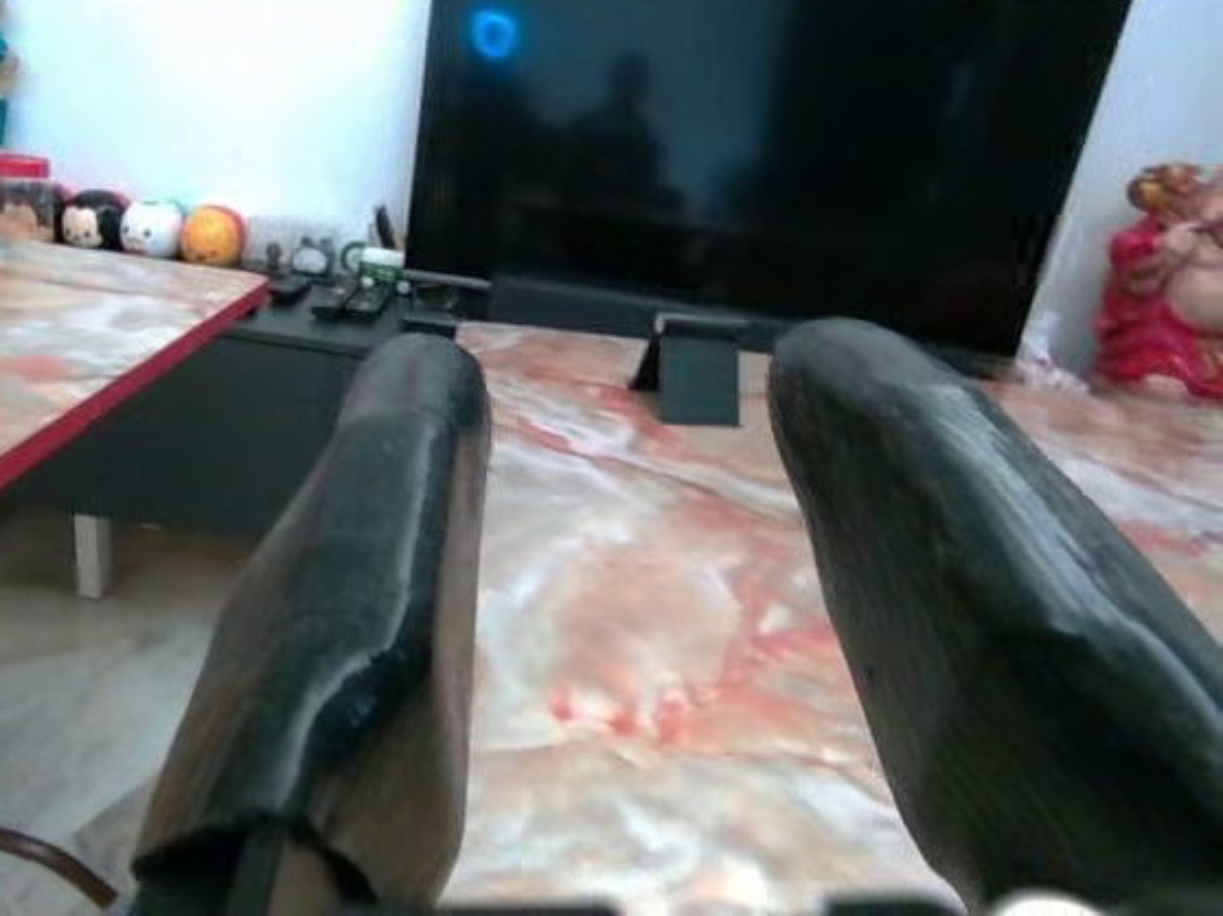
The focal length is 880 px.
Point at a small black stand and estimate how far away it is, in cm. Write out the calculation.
Pixel: (689, 362)
Edges: (683, 424), (691, 313)
Size in the image = √((691 - 683)² + (424 - 313)²) = 111 px
Physical size ≈ 8.4 cm
Distance = focal length · physical size / size in the image = 880 · 8.4 / 111 = 66.6 cm
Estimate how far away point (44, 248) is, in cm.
92.5
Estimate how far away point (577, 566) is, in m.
0.445
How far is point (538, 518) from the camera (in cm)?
48.9
